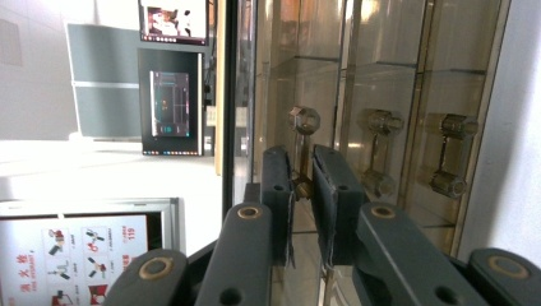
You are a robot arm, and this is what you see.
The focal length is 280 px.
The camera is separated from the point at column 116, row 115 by 188.9 centimeters.
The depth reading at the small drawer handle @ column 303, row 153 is 9.8 centimeters.
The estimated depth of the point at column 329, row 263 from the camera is 8.1 centimeters.
